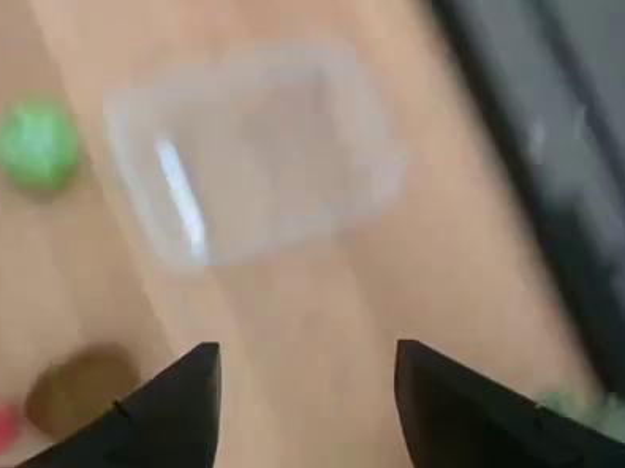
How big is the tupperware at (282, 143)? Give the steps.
Physical span ≈ 20.5 cm
Opposite edges: (123, 189), (385, 114)
Apparent span = sqrt((385 - 123)^2 + (189 - 114)^2) = 273 px
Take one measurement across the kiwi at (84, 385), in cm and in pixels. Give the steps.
Physical span ≈ 6.3 cm
Opposite edges: (30, 421), (128, 356)
Apparent span = sqrt((128 - 30)^2 + (421 - 356)^2) = 118 px
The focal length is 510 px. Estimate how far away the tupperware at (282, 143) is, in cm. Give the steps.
Depth = focal length * physical span / apparent span = 510 * 20.5 / 273 = 38.3 cm
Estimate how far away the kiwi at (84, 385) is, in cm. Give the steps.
Depth = focal length * physical span / apparent span = 510 * 6.3 / 118 = 27.2 cm
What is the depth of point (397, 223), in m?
0.386
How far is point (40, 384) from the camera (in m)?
0.289
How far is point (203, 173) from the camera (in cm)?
35.9
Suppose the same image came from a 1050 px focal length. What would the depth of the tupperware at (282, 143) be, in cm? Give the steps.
Depth = focal length * physical span / apparent span = 1050 * 20.5 / 273 = 78.8 cm
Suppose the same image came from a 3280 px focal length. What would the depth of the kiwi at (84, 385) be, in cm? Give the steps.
Depth = focal length * physical span / apparent span = 3280 * 6.3 / 118 = 175.1 cm
